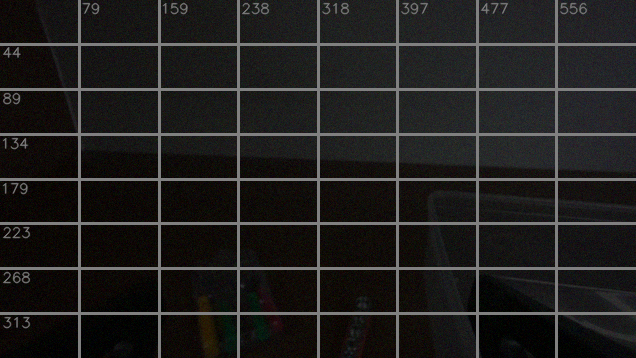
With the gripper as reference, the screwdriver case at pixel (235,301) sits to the left.
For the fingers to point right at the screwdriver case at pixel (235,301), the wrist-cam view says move down.
